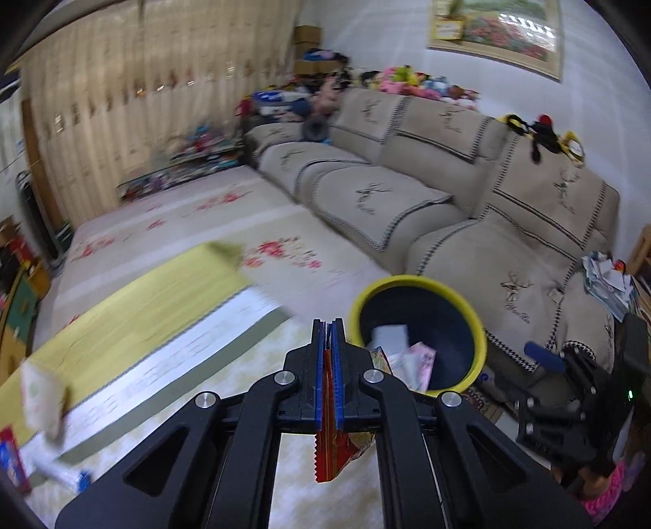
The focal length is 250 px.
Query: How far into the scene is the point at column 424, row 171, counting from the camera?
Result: roughly 1.34 m
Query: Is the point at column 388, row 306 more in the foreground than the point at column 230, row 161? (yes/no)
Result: yes
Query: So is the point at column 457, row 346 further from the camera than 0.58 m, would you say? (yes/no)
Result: no
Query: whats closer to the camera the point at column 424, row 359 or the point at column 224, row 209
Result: the point at column 424, row 359
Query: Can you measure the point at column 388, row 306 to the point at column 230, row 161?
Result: roughly 2.24 m
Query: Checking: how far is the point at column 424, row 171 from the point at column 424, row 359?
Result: roughly 1.24 m
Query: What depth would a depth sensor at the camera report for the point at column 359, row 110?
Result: roughly 1.64 m
